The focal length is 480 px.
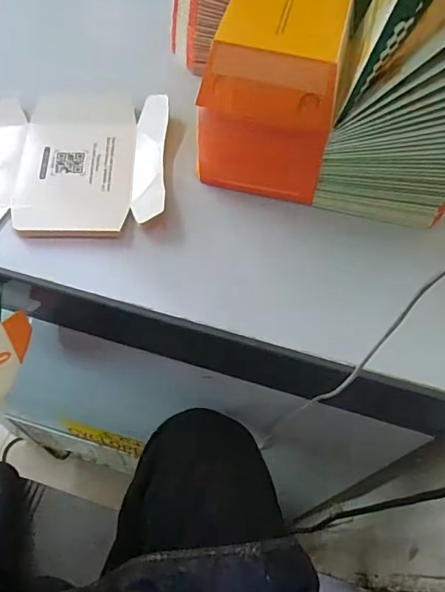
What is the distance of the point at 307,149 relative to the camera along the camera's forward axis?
39.9 cm

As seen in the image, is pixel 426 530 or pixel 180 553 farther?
pixel 426 530

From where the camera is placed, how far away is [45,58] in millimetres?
722

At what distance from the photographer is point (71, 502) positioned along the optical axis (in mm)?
757

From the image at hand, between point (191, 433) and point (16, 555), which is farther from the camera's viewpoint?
point (16, 555)

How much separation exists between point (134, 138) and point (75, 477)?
94.4 centimetres

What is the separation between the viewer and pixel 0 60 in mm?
678

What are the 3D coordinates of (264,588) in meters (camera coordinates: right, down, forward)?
(0.036, 0.254, 0.397)

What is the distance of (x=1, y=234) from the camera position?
1.378ft

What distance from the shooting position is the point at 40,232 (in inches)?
16.63

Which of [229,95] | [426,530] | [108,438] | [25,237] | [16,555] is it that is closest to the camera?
[229,95]

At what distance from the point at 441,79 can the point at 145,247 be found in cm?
25.7

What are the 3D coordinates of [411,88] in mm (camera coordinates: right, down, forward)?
(130, -143, 347)

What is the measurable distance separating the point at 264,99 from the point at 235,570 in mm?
387

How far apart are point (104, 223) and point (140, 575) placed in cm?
31.6

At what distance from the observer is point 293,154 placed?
1.331ft

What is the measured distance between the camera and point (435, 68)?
1.092ft

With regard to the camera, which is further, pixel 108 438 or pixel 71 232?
pixel 108 438

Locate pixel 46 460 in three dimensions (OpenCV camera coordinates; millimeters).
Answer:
(-440, 411, 1144)

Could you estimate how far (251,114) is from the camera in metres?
0.385

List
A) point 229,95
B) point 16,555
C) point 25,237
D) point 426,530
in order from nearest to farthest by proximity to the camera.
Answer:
point 229,95 < point 25,237 < point 426,530 < point 16,555

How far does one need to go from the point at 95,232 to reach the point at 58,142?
0.391 ft

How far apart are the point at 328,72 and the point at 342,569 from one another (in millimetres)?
641
